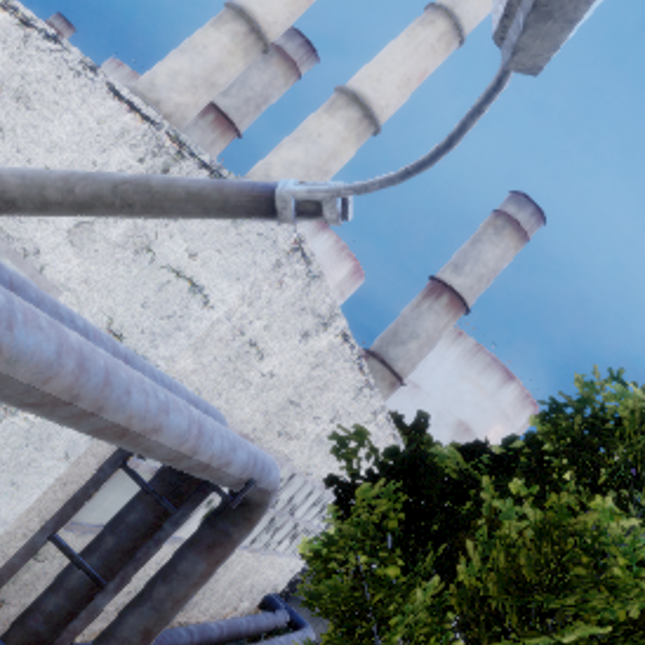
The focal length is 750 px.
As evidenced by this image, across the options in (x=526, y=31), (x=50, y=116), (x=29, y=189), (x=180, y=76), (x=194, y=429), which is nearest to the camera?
(x=526, y=31)

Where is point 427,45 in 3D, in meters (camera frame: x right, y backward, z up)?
(5.04, -34.82, 12.66)

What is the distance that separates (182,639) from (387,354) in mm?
64376

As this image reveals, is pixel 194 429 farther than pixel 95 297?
No

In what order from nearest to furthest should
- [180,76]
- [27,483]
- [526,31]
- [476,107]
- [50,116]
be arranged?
1. [526,31]
2. [476,107]
3. [27,483]
4. [50,116]
5. [180,76]

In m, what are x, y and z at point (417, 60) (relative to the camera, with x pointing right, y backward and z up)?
(4.60, -34.77, 11.97)

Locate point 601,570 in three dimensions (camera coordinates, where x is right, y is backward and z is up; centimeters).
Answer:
(309, -779, -276)

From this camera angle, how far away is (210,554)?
33.8 ft

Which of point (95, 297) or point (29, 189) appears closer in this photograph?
point (29, 189)

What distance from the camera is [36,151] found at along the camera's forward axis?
1226 centimetres

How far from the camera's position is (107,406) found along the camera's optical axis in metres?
5.63

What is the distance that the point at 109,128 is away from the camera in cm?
1219

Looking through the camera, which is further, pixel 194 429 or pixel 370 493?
pixel 370 493

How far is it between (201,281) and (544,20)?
28.4 feet

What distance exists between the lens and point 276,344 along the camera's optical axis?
13.0m

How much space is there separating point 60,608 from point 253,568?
12016mm

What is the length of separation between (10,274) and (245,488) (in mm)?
3836

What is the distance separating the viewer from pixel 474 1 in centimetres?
3530

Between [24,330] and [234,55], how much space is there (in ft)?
113

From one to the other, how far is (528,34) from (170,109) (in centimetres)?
3494

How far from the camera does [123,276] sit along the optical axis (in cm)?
1135

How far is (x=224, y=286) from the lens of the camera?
434 inches

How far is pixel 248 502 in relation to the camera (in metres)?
10.2
